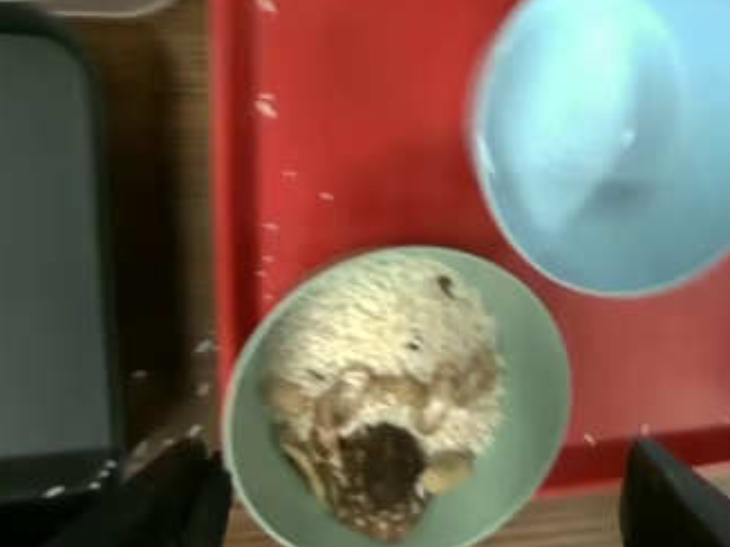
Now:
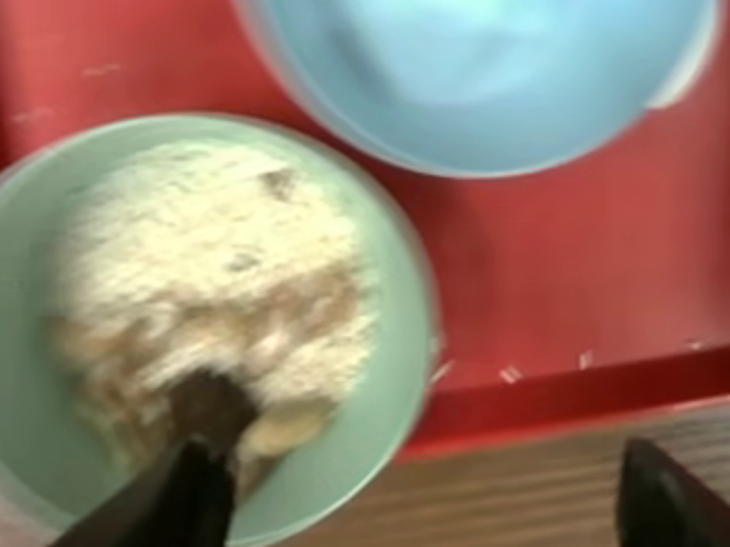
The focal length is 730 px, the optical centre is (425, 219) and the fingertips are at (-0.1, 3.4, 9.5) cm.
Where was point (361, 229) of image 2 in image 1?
[508, 323]
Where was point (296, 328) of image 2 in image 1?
[455, 395]
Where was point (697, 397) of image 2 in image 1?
[725, 460]
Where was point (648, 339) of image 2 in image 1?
[691, 414]
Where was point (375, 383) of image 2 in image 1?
[502, 441]
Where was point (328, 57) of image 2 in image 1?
[497, 197]
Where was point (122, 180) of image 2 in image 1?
[337, 277]
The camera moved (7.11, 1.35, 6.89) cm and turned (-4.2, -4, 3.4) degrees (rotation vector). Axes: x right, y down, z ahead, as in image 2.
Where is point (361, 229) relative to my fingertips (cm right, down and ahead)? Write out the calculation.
In image 1: (508, 323)
Lens distortion: small
Corrected for the turn = (508, 323) rotated by (4.2, 4, -3.4) degrees = (564, 263)
Parallax in x = 564 - 361 = 203 px
Pixels from centre = 564 - 425 = 139 px
Depth = (focal length * move right - pixels from centre * move ahead) / parallax = (730 * 7.11 - 139 * 6.89) / 203 = (5190.3 - 957.71) / 203 = 4232.59 / 203 = 20.9 cm
Right of the camera = (x - centre x) * depth / focal length = (361 - 425) * 20.9 / 730 = -1.8 cm
Down from the camera = (y - centre y) * depth / focal length = (229 - 219) * 20.9 / 730 = 0.3 cm
Offset = (right, down, depth) - fingertips = (-1.8, 0.3, 20.9) - (-0.1, 3.4, 9.5) = (-1.7, -3.1, 11.4) cm
If I closed now, would that point be between the fingertips? no
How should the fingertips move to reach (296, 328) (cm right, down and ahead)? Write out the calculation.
In image 1: (455, 395)
Lens distortion: small
Corrected for the turn = (455, 395) rotated by (4.2, 4, -3.4) degrees = (514, 337)
Parallax in x = 514 - 296 = 218 px
Pixels from centre = 514 - 425 = 89 px
Depth = (focal length * move right - pixels from centre * move ahead) / parallax = (730 * 7.11 - 89 * 6.89) / 218 = (5190.3 - 613.21) / 218 = 4577.09 / 218 = 21.0 cm
Right of the camera = (x - centre x) * depth / focal length = (296 - 425) * 21.0 / 730 = -3.7 cm
Down from the camera = (y - centre y) * depth / focal length = (328 - 219) * 21.0 / 730 = 3.1 cm
Offset = (right, down, depth) - fingertips = (-3.7, 3.1, 21.0) - (-0.1, 3.4, 9.5) = (-3.6, -0.3, 11.5) cm
If I closed now, would that point be between the fingertips? no
